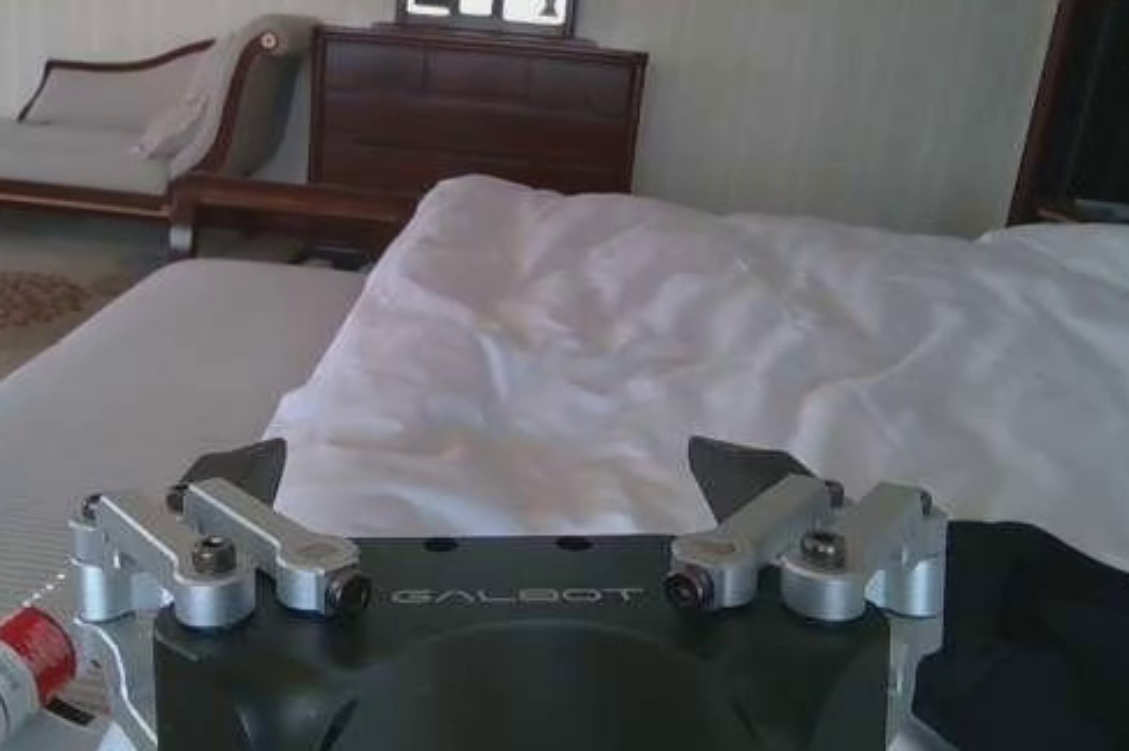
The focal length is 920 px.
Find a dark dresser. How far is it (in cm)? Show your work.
Position in the image: (418, 107)
Opposite edges: (311, 104), (638, 120)
Span in the image = sqrt((638 - 311)**2 + (120 - 104)**2) = 327 px
Physical span ~ 112.9 cm
Distance = focal length * physical span / span in the image = 920 * 112.9 / 327 = 317.6 cm
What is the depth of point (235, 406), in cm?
110.4
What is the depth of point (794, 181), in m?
3.595
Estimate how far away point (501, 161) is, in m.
3.187
